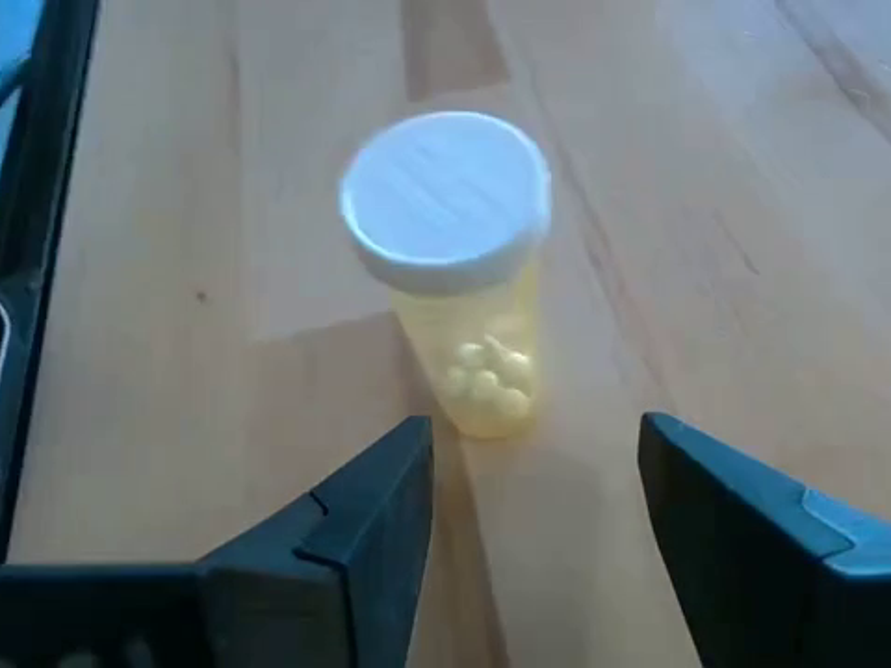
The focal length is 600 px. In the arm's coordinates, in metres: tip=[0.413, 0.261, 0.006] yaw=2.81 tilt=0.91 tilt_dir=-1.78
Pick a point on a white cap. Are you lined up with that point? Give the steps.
White cap: pixel (446, 184)
Where the gripper would land if lowered vertically: (546, 435)
Offset right in the picture ≈ -0.008 m
Offset up in the picture ≈ 0.014 m
Picture right, in the arm's axes = (cos(yaw), sin(yaw)) = (cos(2.81), sin(2.81)) = (-0.946, 0.326)
Picture up, in the arm's axes = (-sin(yaw), cos(yaw)) = (-0.326, -0.946)
Move = offset right × picture right + offset up × picture up = -0.008 × (-0.946, 0.326) + 0.014 × (-0.326, -0.946) = (0.003, -0.016) m
New position = tip + move = (0.413, 0.261) + (0.003, -0.016) = (0.416, 0.245) m
Distance to move = √(0.003² + (-0.016)²) = 0.016 m
Lined up (within 0.02 m)? 0.016 < 0.02, so yes
